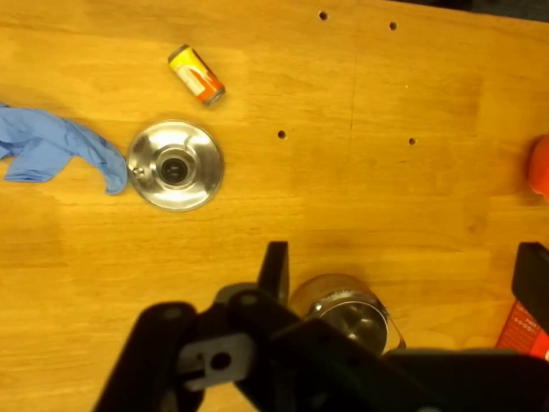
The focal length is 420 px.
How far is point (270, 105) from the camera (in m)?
0.458
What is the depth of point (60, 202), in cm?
42.6
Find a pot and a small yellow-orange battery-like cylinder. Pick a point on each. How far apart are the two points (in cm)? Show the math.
Pot: at (336, 291), depth ≈ 47.5 cm
Small yellow-orange battery-like cylinder: at (196, 75), depth ≈ 40.4 cm
Difference in the image plane ≈ 25.8 cm
Depth difference = 47.5 − 40.4 = 7.1 cm
Total distance = √(difference in the image plane² + depth difference²) = √(25.8² + 7.1²) = 26.8 cm
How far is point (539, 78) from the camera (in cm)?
54.0
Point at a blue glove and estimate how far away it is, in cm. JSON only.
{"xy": [42, 138], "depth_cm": 39.8}
